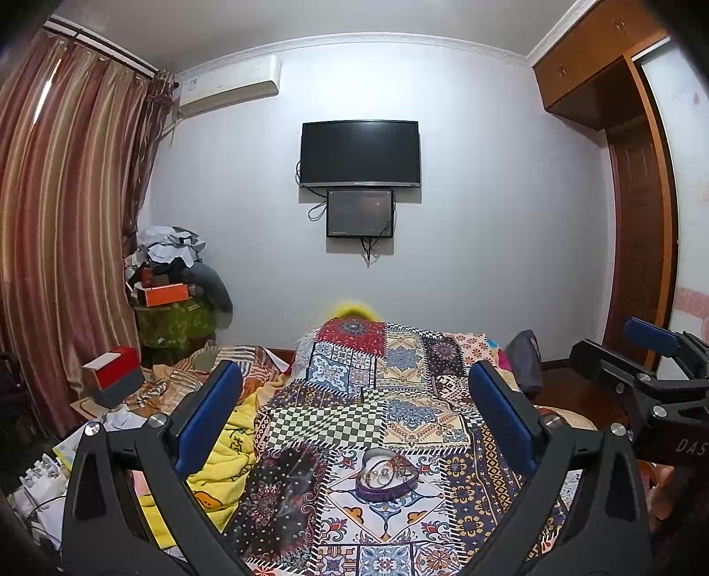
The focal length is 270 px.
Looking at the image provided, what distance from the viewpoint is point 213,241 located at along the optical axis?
5.667 feet

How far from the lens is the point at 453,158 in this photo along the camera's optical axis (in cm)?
153.4

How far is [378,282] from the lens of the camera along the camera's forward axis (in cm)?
170.8

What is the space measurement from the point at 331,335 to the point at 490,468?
0.683 m

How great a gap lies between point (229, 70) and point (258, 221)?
4.073 ft

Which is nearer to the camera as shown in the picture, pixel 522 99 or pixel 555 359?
pixel 522 99

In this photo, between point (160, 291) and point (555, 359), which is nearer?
point (160, 291)

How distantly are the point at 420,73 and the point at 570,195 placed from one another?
4.630 ft

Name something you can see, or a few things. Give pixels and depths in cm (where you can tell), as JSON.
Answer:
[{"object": "curtain", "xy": [49, 97]}, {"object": "pale wall", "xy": [465, 199], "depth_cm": 157.4}, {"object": "heart box", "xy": [389, 476], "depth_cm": 35.3}]

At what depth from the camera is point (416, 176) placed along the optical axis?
4.957 feet

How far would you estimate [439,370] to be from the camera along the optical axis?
0.858 m

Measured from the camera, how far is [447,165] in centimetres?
154.7

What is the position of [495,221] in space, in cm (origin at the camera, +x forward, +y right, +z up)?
(157.9, 90.8, 42.1)

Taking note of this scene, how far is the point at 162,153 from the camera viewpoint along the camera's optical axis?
1.645 m

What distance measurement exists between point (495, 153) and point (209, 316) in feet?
7.390

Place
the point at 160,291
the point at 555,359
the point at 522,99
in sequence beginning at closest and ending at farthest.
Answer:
the point at 160,291, the point at 522,99, the point at 555,359

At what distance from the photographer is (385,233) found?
157.9cm

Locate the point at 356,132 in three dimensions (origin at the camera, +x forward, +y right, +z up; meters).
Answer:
(1.486, 0.003, 0.943)
